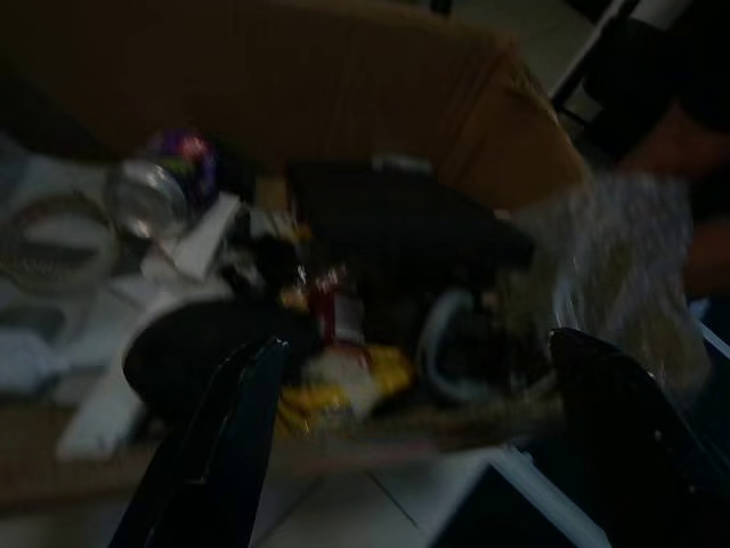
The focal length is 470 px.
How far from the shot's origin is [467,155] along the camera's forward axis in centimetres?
35.2

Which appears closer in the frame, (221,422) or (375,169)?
(221,422)

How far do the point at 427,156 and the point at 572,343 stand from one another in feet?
0.948

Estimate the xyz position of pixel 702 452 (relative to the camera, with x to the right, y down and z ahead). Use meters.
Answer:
(0.051, 0.027, 0.070)

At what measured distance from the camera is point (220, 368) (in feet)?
0.287

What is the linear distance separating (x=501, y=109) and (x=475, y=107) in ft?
0.075

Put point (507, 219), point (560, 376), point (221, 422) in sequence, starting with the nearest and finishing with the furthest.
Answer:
point (221, 422) → point (560, 376) → point (507, 219)

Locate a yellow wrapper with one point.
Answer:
(345, 385)

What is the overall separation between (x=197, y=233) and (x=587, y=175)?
0.739 feet

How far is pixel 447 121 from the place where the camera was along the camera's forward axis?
34.9 centimetres

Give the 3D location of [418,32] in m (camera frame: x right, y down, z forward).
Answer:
(0.032, -0.159, 0.305)

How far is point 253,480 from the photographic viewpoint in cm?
8.5

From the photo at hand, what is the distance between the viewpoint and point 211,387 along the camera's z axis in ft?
0.273

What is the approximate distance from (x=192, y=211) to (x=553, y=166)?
21.8cm

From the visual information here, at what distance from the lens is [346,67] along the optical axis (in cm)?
31.0

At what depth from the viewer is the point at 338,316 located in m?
0.251

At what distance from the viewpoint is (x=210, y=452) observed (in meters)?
0.070
